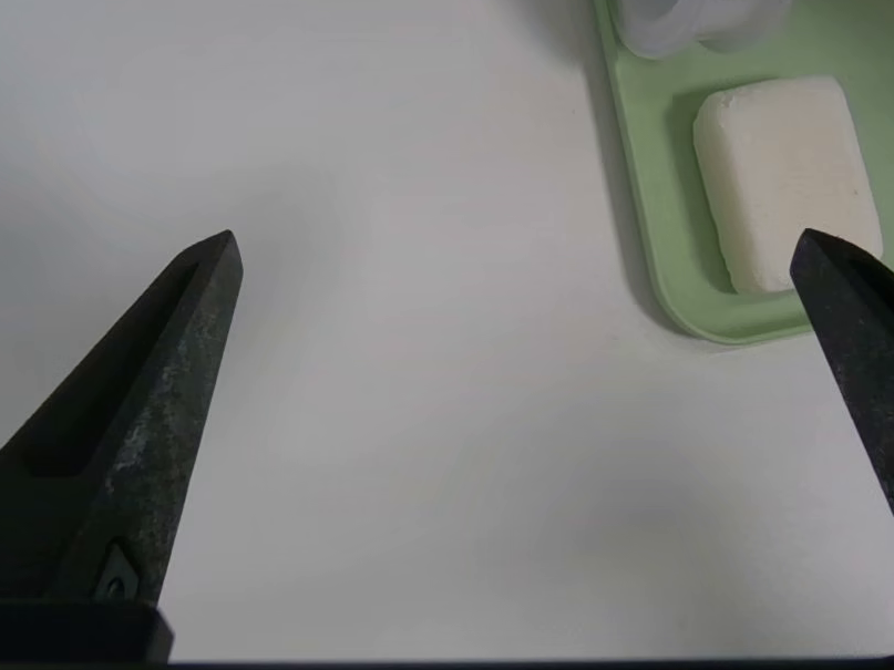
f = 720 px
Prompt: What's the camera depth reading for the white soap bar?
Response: 28.6 cm

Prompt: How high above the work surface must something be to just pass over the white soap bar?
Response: 3.1 cm

